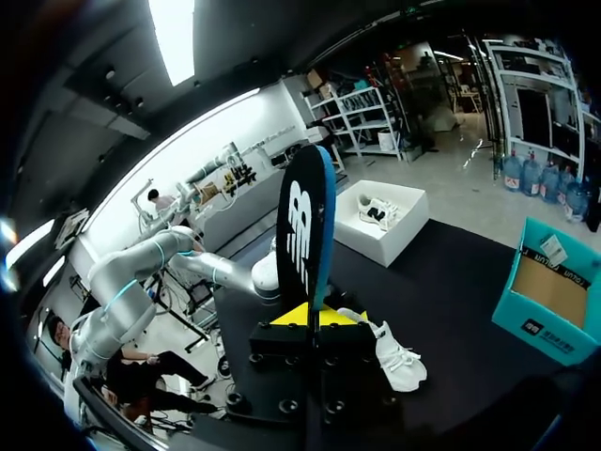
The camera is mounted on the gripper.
Q: What's the z-distance of point (x=254, y=69) from the camera, in m?
A: 3.46
Q: is point (x=192, y=361) more distant from the lens than point (x=197, y=220)
Return a boolean.
A: false
Q: i need the depth for point (x=415, y=112)
Measure in m.
A: 2.91
Q: distance camera point (x=254, y=193)
Measure in m.
A: 2.24
Q: Could you figure out which of point (x=410, y=90) and point (x=298, y=355) is farther away?
A: point (x=410, y=90)
Q: In three-dimensional space, how far apart are point (x=415, y=112) and point (x=298, y=355), in m?
A: 4.15
Q: Now find how far point (x=410, y=90) is from point (x=254, y=193). Measure in m.
A: 3.34
Q: need distance point (x=192, y=361) to point (x=254, y=69)
Measure in m.
A: 5.71
